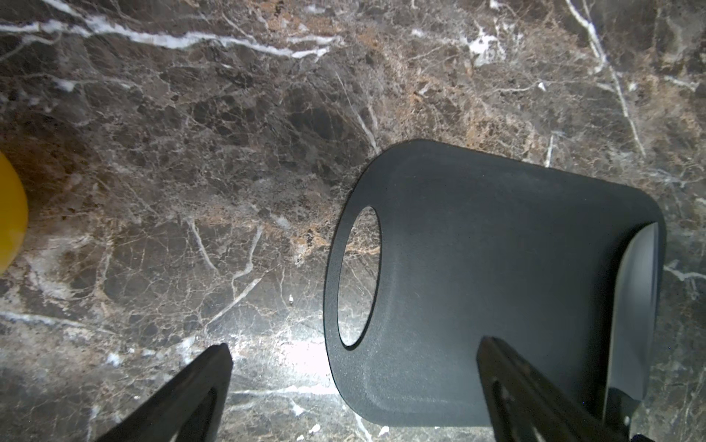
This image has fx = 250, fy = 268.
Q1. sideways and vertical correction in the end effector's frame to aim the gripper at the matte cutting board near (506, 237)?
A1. right 13.5 centimetres and down 2.3 centimetres

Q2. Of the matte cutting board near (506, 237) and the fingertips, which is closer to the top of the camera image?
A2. the matte cutting board near (506, 237)

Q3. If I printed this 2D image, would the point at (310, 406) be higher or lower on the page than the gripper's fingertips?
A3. lower

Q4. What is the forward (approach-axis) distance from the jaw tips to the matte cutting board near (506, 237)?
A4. approx. 11.7 centimetres

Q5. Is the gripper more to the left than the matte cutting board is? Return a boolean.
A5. true

